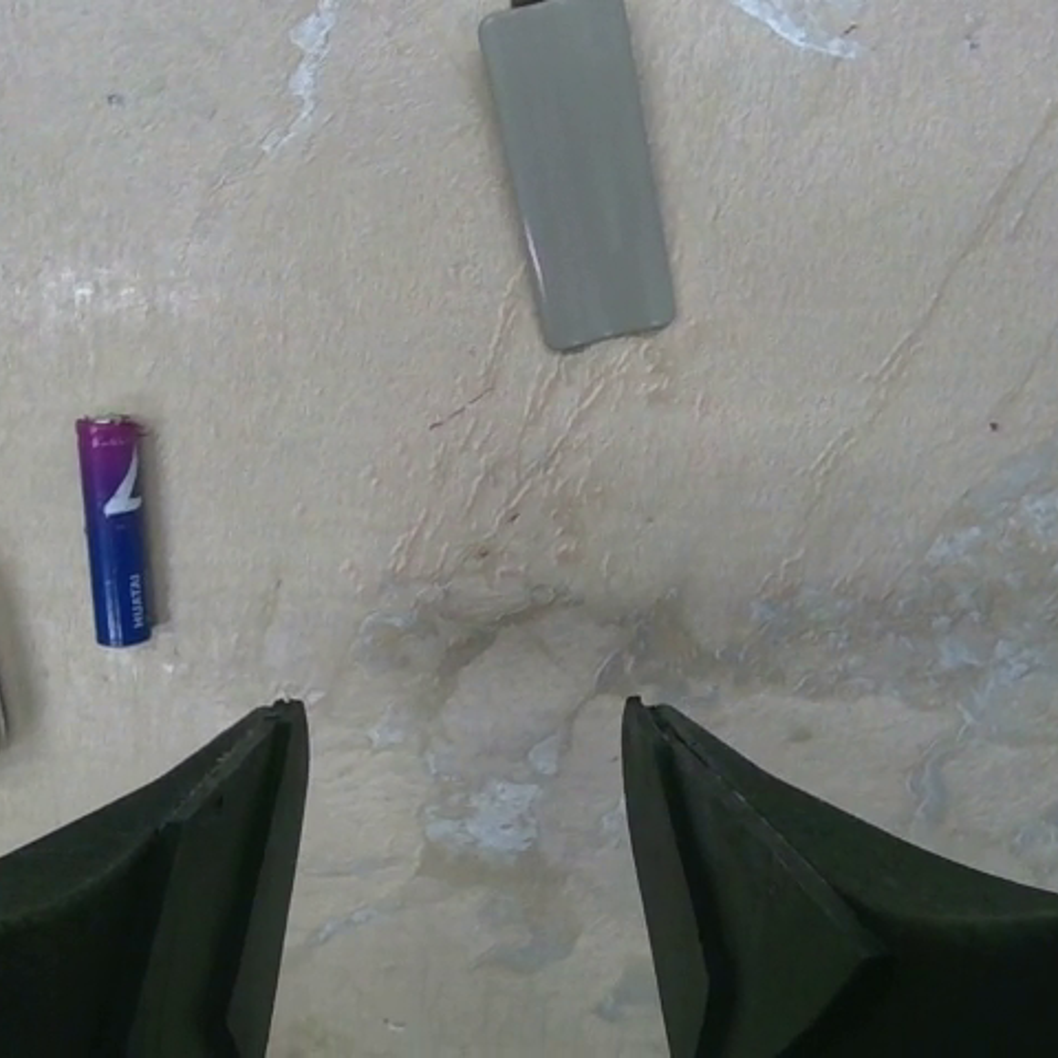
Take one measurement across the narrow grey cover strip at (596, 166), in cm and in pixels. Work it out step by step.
Physical span ~ 2.4 cm
Opposite edges: (509, 182), (651, 157)
Span in pixels = sqrt((651 - 509)**2 + (182 - 157)**2) = 144 px
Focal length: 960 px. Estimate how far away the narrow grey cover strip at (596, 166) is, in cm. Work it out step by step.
Depth = focal length * physical span / span in pixels = 960 * 2.4 / 144 = 16.0 cm
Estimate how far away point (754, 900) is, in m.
0.085
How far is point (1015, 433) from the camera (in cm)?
17.6
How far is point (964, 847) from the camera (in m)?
0.197
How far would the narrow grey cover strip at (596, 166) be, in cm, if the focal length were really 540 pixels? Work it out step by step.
Depth = focal length * physical span / span in pixels = 540 * 2.4 / 144 = 9.0 cm
